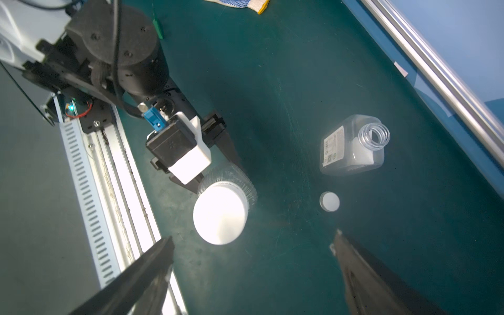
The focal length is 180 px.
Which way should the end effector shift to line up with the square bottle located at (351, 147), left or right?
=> Hmm, right.
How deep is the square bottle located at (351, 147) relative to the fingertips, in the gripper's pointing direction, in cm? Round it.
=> 20 centimetres in the pointing direction.
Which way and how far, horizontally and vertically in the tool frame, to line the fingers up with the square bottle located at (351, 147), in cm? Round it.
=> Move the gripper 16 centimetres right and 4 centimetres down.
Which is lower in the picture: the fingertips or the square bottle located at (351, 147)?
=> In the picture, the fingertips appear lower than the square bottle located at (351, 147).
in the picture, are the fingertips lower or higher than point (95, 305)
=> In the picture, the fingertips appear higher than point (95, 305).
